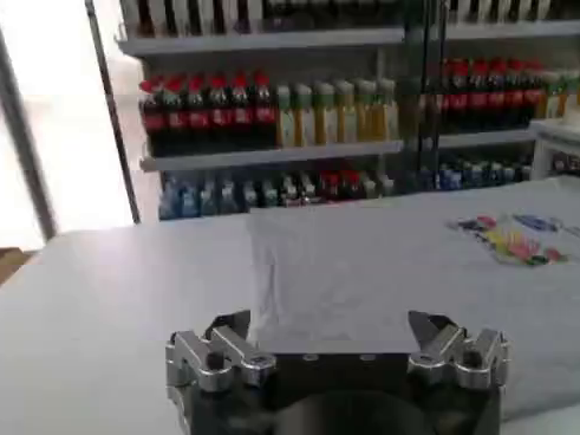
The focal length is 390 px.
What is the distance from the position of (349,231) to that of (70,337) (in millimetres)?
333

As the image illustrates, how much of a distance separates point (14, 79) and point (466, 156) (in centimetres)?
195.4

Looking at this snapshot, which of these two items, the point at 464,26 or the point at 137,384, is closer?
the point at 137,384

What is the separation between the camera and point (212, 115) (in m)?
1.281

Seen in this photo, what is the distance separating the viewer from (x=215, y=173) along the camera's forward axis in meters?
1.537

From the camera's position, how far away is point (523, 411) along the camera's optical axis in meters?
0.239

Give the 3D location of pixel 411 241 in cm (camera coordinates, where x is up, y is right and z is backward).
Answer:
(-3.0, 15.1, -47.7)

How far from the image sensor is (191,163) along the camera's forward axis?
1293 mm

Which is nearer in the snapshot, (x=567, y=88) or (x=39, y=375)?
(x=39, y=375)

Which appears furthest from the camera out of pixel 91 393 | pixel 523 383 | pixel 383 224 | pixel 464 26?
pixel 464 26

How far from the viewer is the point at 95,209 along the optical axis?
1.979 metres

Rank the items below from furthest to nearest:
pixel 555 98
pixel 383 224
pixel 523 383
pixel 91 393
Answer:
1. pixel 555 98
2. pixel 383 224
3. pixel 91 393
4. pixel 523 383

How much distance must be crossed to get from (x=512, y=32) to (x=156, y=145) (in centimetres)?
126.2

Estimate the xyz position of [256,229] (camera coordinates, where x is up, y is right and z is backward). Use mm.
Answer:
(-17, -45, -542)

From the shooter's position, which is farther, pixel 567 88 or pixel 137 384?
pixel 567 88

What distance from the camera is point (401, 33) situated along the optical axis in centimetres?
126.4

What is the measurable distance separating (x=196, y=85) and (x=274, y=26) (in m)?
0.314

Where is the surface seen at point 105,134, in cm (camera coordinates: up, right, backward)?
(38.7, -85.6, -185.4)

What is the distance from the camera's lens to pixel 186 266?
457mm

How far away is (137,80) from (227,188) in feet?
1.990

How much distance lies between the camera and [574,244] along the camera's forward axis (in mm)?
442

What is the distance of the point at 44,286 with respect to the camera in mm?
435

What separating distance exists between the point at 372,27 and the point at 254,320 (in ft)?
3.959
